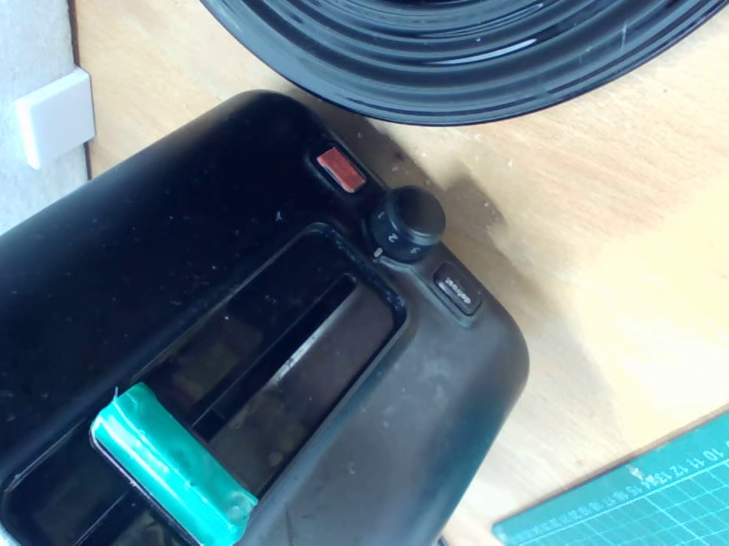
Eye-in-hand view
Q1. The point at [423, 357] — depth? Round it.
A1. approx. 0.26m

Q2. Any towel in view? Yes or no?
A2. no

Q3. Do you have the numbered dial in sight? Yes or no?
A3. yes

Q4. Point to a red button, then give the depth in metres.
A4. [340, 168], 0.29m

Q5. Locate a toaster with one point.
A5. [104, 303]

